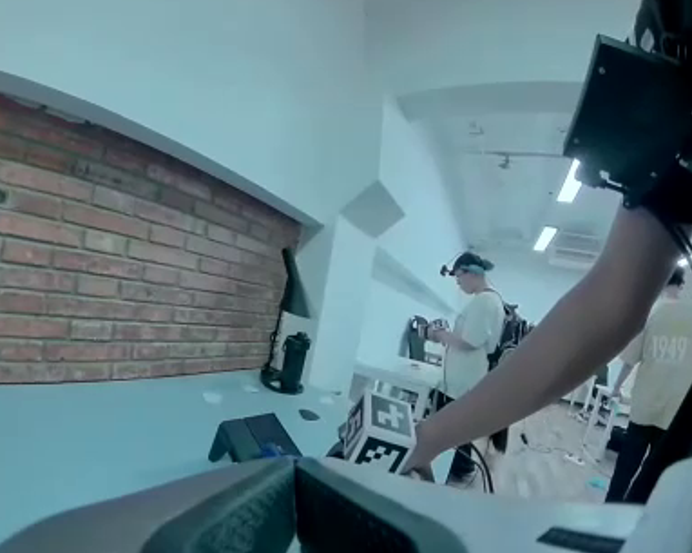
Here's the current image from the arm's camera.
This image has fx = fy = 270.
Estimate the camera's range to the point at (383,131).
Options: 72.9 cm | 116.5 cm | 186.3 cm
116.5 cm
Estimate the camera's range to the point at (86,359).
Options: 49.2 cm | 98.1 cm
49.2 cm
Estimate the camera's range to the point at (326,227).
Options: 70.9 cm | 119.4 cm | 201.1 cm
119.4 cm
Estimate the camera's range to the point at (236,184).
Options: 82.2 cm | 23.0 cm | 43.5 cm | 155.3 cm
82.2 cm
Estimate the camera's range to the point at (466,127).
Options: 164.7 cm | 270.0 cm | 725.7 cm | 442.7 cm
270.0 cm
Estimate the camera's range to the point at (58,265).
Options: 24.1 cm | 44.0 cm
44.0 cm
